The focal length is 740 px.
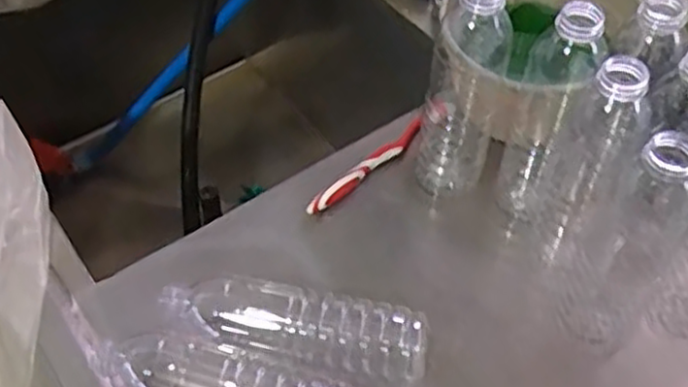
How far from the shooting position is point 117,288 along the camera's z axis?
617 mm

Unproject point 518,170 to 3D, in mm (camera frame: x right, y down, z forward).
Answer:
(156, -21, 664)

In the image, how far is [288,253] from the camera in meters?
0.67

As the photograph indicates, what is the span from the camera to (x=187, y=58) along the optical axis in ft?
3.44

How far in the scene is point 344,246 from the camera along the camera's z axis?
67.7cm

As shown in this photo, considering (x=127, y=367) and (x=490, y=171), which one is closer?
(x=127, y=367)

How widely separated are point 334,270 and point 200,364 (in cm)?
15.5

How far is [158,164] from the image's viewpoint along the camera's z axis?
1344 mm

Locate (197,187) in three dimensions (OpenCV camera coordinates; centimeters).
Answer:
(-20.3, -0.8, 102.9)

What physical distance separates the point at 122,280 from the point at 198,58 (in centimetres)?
49.6

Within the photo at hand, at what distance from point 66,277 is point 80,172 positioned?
1.954 ft

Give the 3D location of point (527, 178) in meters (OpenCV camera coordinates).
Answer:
(0.157, -0.012, 0.637)

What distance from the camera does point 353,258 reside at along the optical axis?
0.68m

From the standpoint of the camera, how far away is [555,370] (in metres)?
0.59

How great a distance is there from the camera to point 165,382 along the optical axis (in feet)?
1.84

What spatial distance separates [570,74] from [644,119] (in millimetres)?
66

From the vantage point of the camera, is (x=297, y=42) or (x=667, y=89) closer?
(x=667, y=89)

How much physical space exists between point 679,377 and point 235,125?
91.4 centimetres

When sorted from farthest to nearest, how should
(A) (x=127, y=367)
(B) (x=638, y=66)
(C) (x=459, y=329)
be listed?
(C) (x=459, y=329), (A) (x=127, y=367), (B) (x=638, y=66)

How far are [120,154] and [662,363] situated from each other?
0.98m

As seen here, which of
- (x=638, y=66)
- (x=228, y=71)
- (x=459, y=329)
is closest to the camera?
(x=638, y=66)

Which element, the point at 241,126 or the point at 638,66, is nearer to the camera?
the point at 638,66

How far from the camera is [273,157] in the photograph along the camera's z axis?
1.40m
